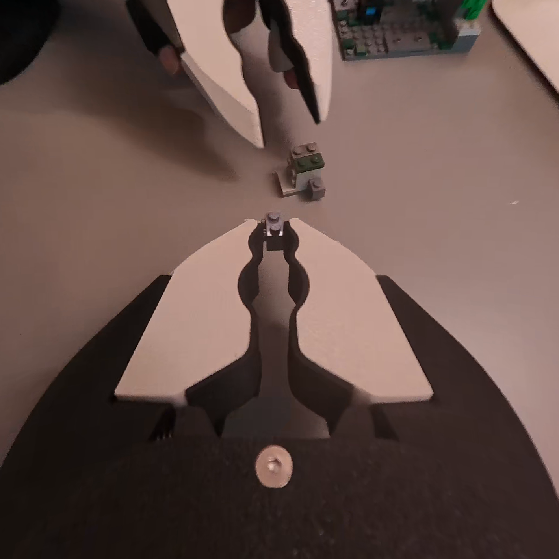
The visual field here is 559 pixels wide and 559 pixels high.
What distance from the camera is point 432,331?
3.15 inches

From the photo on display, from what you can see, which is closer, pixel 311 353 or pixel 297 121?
pixel 311 353

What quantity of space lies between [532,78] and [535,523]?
28.7cm

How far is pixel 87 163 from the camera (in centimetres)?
19.9

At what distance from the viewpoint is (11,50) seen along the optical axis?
211 mm

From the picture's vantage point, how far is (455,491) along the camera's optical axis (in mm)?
51

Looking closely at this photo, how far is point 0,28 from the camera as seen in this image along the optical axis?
0.686ft

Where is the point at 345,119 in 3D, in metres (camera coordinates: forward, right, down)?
(0.209, 0.045, -0.113)

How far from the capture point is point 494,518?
0.05 metres

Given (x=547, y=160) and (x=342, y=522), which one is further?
(x=547, y=160)

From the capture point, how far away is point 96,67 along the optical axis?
222 mm

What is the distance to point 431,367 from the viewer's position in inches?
2.84

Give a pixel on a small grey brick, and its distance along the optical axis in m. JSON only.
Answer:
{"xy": [274, 229], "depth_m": 0.140}

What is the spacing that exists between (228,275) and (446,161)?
0.18 m

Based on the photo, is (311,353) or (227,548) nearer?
(227,548)

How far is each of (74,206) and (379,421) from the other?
20.7 cm

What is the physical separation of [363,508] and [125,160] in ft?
0.72

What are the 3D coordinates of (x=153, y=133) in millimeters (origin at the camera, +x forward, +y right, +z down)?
(206, -87, -102)
